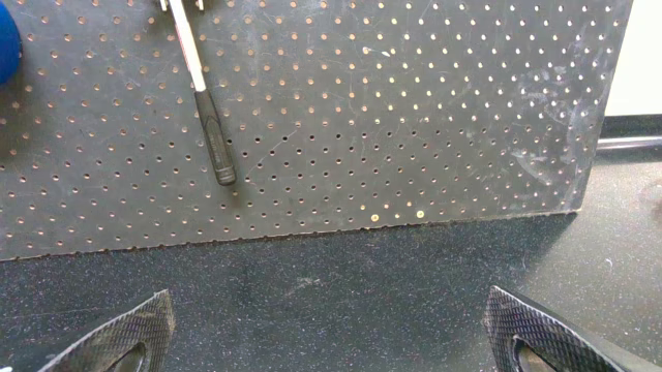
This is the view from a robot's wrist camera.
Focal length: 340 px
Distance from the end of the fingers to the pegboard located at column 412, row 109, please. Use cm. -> 26.4 centimeters
